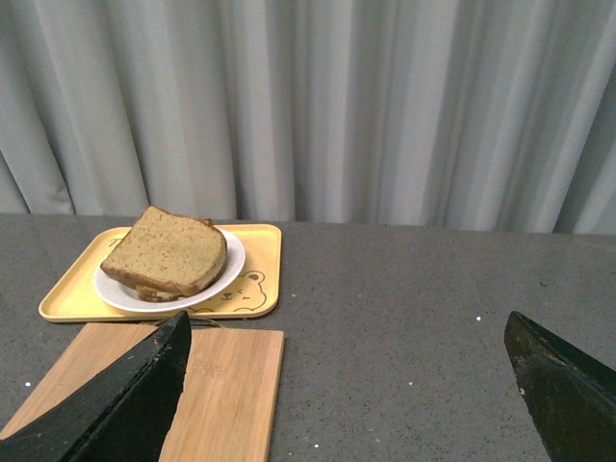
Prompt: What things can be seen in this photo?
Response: bread, plate, tray, board, curtain, tabletop, gripper fingers

Prompt: Distance from camera to the tray @ 262,270: does it exceed 30 inches? (Y/N)
Response: N

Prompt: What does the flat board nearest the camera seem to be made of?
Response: It seems to be made of wood.

Prompt: How much extra depth does the point at 372,328 have over the cutting board @ 232,386?
Response: 3.9 inches

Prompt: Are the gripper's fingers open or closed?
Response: The gripper's fingers are open, with a wide gap between them.

